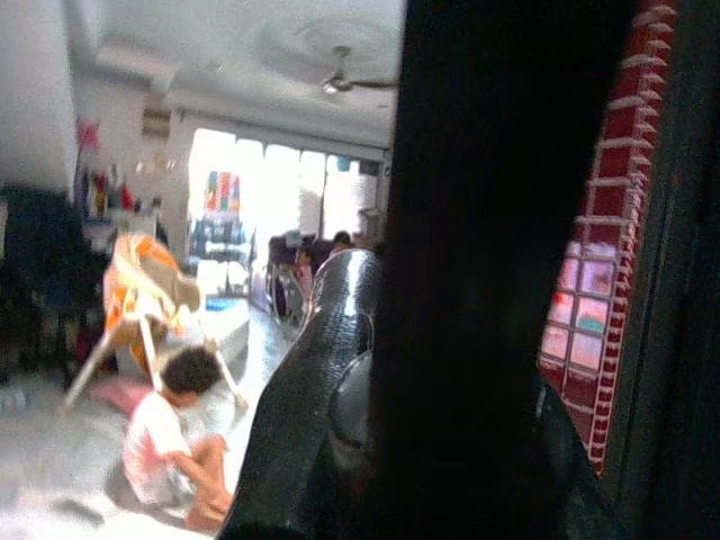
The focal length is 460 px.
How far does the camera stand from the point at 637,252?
24.38 inches

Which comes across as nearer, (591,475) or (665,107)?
(591,475)

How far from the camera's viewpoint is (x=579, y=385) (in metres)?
0.649

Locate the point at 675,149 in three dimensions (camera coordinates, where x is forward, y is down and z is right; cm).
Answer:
(60.8, -15.9, 41.5)

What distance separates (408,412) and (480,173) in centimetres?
3.4

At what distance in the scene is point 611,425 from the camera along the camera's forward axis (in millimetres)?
635

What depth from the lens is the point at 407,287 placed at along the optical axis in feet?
0.202

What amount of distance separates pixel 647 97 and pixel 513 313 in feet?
2.257

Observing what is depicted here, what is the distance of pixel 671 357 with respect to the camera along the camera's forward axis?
0.643 metres

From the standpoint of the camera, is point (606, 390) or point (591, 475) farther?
point (606, 390)

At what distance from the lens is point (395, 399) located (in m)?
0.066

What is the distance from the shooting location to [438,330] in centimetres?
6.1

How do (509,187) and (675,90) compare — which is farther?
(675,90)

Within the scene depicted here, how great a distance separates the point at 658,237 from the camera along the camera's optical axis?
2.029 feet

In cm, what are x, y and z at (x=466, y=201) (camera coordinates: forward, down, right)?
(5.7, -0.8, 1.3)

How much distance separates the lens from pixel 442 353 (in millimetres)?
62

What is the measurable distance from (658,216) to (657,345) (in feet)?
0.591

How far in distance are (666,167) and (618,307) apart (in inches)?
7.80

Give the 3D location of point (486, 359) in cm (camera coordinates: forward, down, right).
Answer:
(6.1, 1.2, 1.6)

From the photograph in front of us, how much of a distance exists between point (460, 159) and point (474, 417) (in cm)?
3.5
